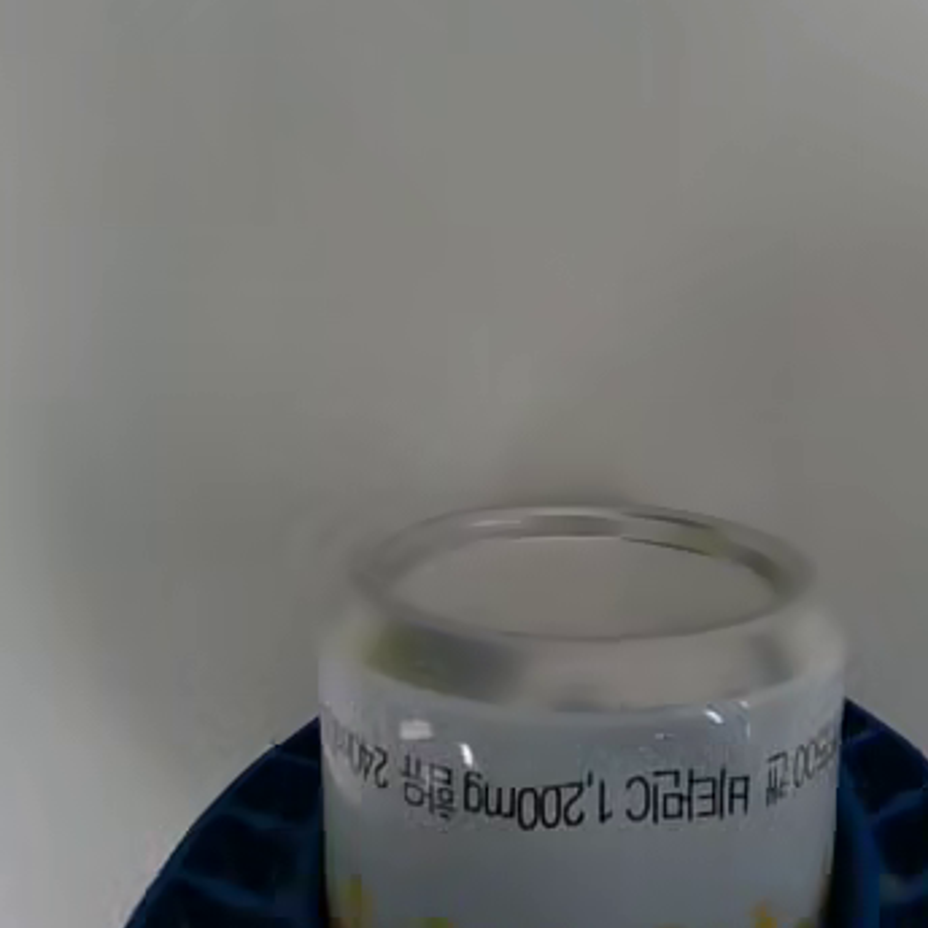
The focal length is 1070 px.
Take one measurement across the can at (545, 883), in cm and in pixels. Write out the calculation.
Physical size ≈ 4.6 cm
Endpoints: (327, 883), (826, 883)
Size in pixels = 826 - 327 = 499 px
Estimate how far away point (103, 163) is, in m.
0.130
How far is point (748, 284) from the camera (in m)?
0.129
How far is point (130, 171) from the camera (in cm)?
13.0
